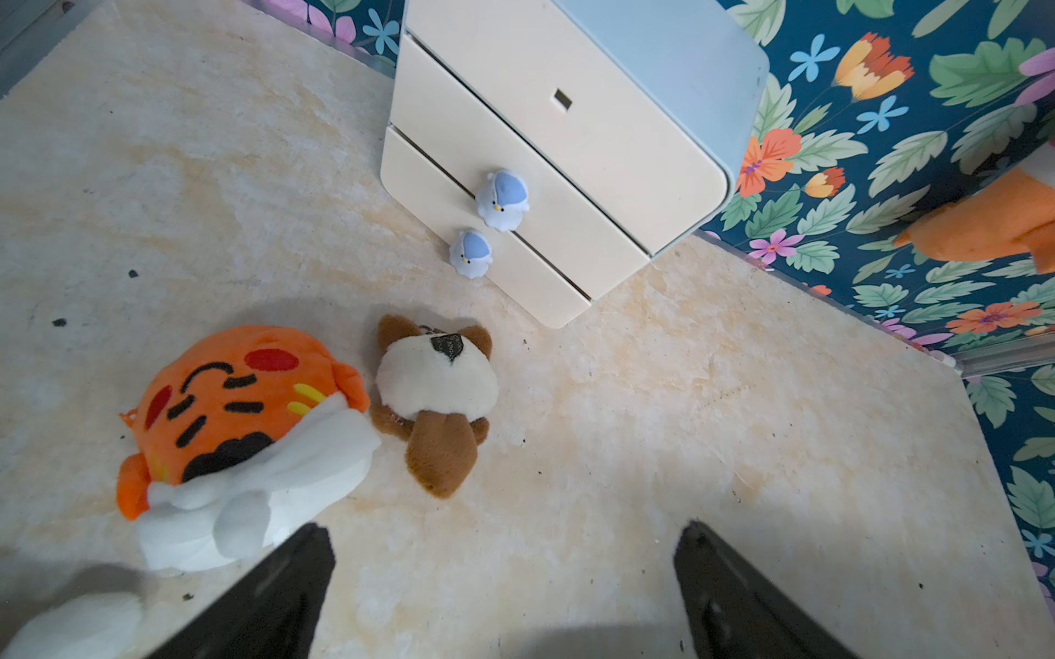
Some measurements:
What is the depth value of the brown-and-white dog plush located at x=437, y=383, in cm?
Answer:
Around 21.0 centimeters.
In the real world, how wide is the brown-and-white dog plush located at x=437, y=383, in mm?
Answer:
Around 62 millimeters, I'd say.
